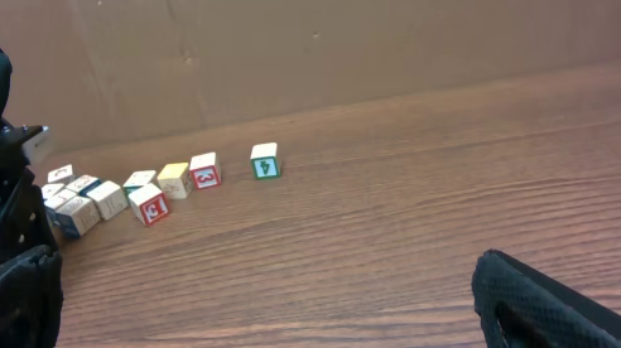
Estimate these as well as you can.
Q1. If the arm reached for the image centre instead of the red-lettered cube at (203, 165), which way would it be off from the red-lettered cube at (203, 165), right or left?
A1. right

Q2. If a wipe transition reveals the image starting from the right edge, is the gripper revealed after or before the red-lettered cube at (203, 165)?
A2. before

